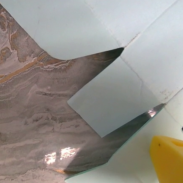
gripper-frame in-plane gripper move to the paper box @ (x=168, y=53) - Right: 55 mm and up: 47 mm
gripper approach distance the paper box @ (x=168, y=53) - 23 mm
